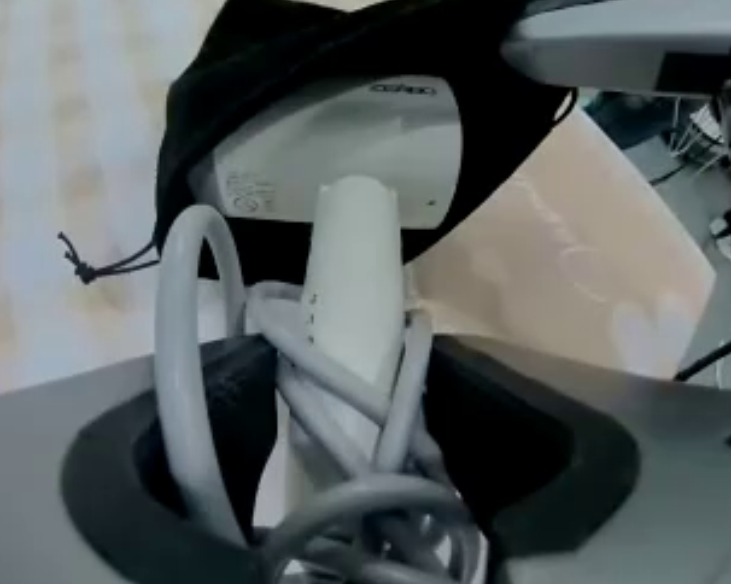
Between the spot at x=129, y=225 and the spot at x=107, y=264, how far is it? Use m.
0.027
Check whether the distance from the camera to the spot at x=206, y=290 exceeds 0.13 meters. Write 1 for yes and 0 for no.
1
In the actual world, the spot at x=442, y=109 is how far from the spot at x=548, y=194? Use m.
0.250
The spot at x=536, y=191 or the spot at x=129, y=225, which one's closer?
spot at x=129, y=225
